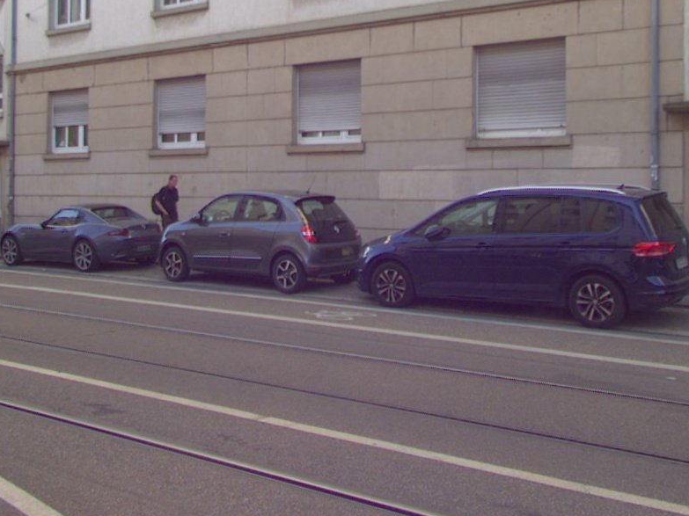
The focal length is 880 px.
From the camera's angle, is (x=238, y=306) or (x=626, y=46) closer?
(x=238, y=306)

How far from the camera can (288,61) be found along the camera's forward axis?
17885 mm

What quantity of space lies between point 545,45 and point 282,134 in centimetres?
575

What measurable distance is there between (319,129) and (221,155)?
8.63ft

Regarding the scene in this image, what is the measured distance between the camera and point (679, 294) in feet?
34.0

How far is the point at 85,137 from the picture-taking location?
22211 millimetres

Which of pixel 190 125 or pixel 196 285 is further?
pixel 190 125

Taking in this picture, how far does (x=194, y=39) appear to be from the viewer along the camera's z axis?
19463mm

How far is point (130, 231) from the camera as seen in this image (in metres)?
16.2

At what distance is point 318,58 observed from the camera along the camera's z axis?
17.5 m

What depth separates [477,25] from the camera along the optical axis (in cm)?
1544

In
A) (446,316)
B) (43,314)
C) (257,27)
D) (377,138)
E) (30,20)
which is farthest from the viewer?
(30,20)

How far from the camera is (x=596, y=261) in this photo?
10498mm

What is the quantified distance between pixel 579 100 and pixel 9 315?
9440 millimetres

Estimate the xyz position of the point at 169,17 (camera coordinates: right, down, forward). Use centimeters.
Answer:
(-409, -545, 1980)

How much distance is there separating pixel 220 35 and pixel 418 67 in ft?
16.6

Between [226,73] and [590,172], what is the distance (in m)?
8.31

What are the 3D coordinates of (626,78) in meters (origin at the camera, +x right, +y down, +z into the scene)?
(4.48, -2.79, 14.11)

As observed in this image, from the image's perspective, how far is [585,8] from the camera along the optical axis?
1436 cm

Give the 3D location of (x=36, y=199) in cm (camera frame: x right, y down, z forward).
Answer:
(-825, -149, 2299)

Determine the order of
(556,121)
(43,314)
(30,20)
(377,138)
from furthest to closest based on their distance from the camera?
1. (30,20)
2. (377,138)
3. (556,121)
4. (43,314)

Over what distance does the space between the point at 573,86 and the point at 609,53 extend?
2.52ft
